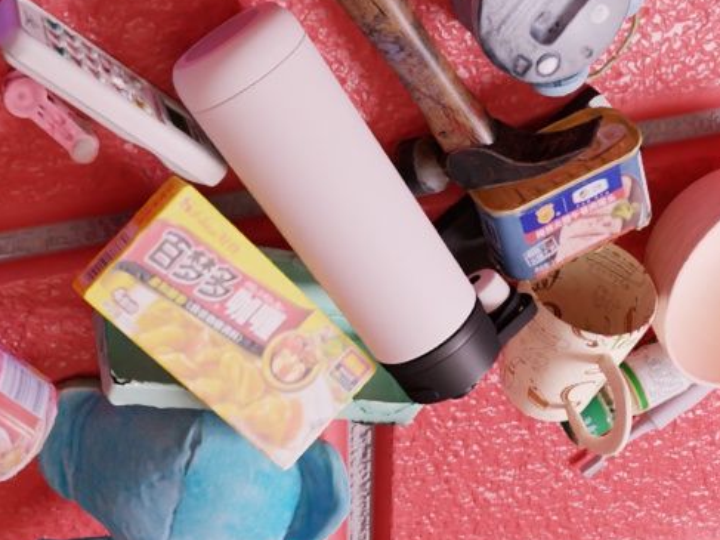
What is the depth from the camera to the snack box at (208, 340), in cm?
69.2
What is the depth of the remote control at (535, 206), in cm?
80.3
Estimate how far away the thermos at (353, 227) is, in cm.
70.2
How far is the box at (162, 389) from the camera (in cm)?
74.0
